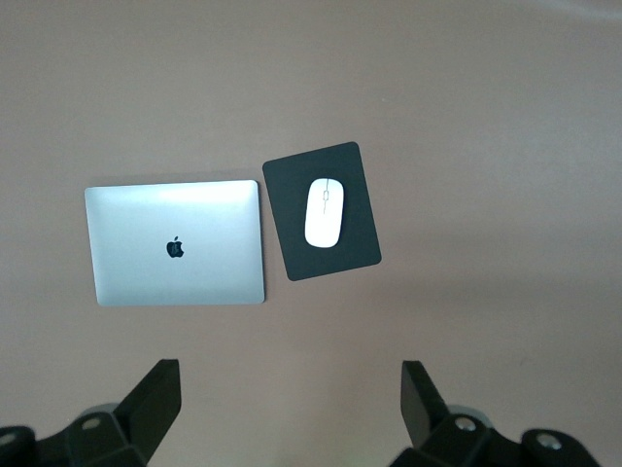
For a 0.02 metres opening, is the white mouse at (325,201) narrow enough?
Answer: Nope
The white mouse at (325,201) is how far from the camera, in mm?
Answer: The white mouse at (325,201) sits 612 millimetres from the camera.
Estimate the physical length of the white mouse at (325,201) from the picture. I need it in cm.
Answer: The object referred to as the white mouse at (325,201) is roughly 11.3 centimetres long.
